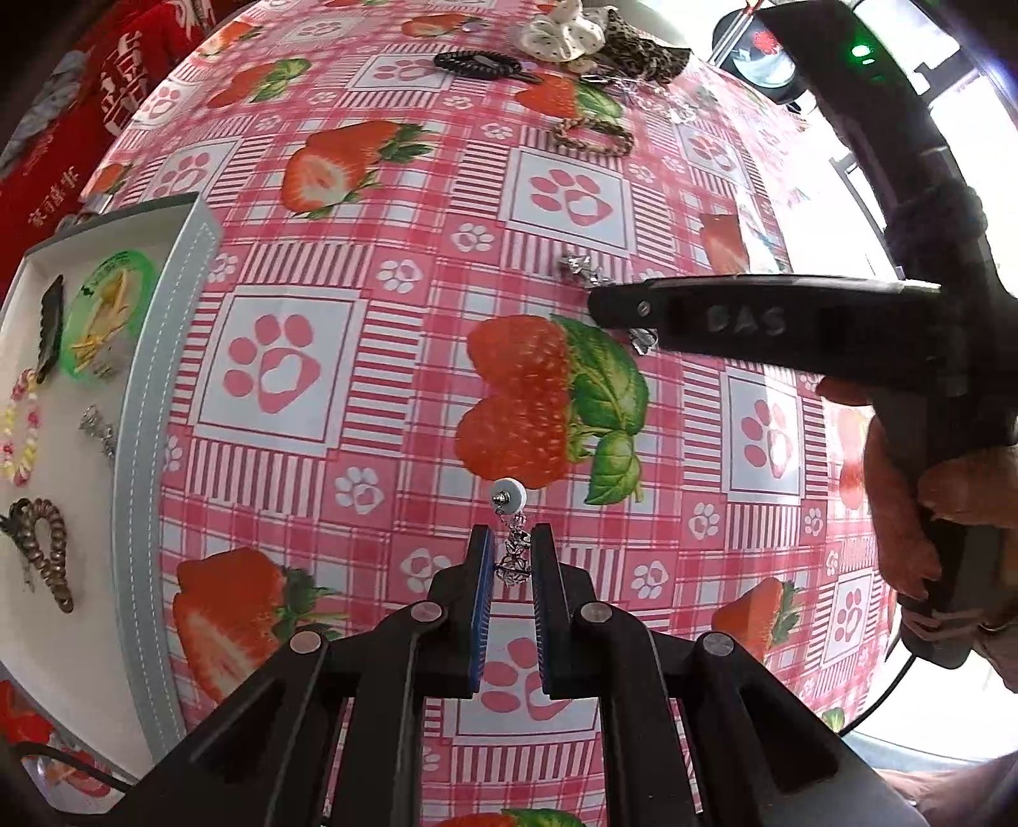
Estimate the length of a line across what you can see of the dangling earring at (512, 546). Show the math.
Real size ≈ 3.7 cm
Opposite edges: (506, 477), (516, 584)
Size in pixels = √((516 − 506)² + (584 − 477)²) = 107 px
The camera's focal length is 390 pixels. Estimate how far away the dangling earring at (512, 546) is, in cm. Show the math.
Depth = focal length × real size / size in pixels = 390 × 3.7 / 107 = 13.5 cm
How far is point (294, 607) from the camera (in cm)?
12.9
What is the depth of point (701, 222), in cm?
21.0
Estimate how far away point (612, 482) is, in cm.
16.5
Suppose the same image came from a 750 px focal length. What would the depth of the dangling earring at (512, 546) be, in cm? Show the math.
Depth = focal length × real size / size in pixels = 750 × 3.7 / 107 = 25.9 cm
